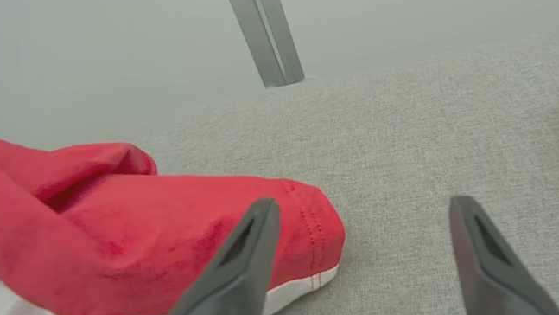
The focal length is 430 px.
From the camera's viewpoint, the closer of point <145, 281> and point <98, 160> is point <145, 281>.
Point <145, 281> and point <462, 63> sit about 31.6cm from each other.
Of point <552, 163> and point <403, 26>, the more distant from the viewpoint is point <403, 26>.
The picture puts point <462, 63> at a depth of 36.9cm.
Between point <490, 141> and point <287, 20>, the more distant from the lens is point <287, 20>.
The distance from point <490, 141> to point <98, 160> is 23.0cm.
